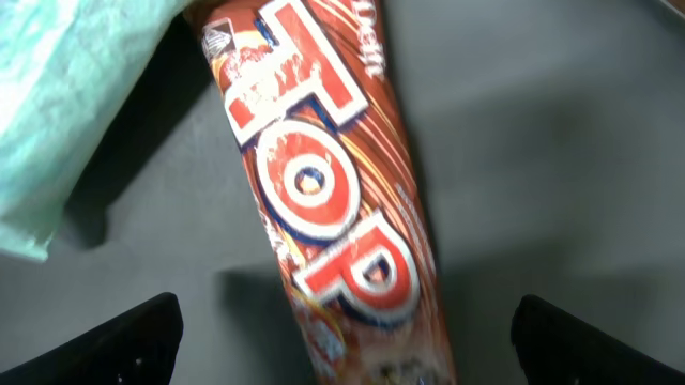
Question: How far do the arm's fingertips sit from the red-wrapped bar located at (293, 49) (metres)?
Answer: Approximately 0.070 metres

